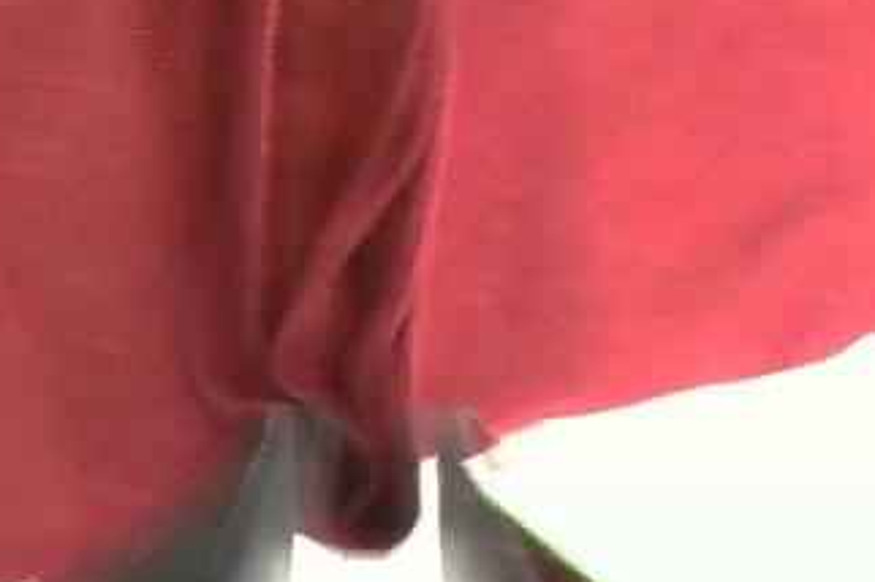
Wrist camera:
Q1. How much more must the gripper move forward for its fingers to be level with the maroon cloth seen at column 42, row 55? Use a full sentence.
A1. Ignoring sideways offset, the maroon cloth seen at column 42, row 55 is ahead of the fingertips along the gripper's axis by 40 millimetres.

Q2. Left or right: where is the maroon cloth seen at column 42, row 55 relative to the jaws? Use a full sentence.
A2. The side of the gripper that the maroon cloth seen at column 42, row 55 is on is the left.

